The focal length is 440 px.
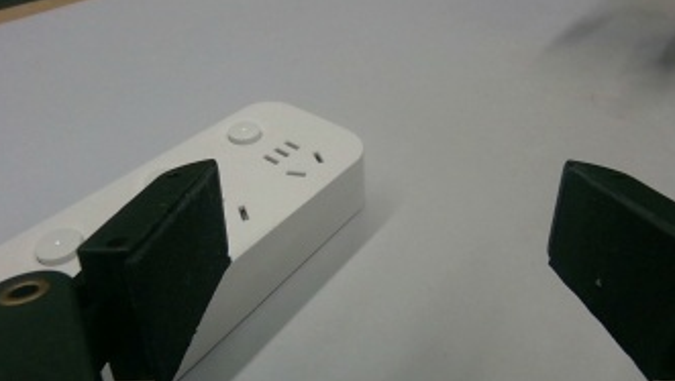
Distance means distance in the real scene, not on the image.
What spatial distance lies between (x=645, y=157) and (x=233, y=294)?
227mm

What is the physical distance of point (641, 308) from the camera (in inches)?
3.01

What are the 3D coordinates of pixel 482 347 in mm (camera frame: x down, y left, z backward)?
(56, -52, -153)

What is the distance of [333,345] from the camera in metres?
0.156

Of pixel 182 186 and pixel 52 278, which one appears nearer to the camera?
pixel 52 278

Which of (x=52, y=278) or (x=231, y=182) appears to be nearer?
(x=52, y=278)

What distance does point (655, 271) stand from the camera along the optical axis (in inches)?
2.90

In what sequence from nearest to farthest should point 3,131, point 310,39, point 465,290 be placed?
point 465,290
point 3,131
point 310,39

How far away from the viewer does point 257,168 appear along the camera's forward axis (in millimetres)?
183

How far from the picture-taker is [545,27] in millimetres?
380

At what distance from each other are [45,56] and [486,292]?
360 millimetres

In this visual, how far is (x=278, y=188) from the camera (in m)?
0.173

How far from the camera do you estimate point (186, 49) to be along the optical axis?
1.157ft

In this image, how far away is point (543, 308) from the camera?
0.537 feet

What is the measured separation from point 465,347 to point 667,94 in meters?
0.251

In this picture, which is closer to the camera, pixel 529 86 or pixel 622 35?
pixel 529 86

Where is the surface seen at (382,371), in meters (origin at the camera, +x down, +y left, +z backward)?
(0.062, -0.015, -0.147)

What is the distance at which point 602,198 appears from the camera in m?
0.086

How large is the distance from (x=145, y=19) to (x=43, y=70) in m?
0.108

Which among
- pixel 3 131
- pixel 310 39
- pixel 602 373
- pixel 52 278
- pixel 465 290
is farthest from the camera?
pixel 310 39

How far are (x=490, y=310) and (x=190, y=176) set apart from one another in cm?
12.2

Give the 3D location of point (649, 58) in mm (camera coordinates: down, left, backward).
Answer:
(-101, -239, -330)
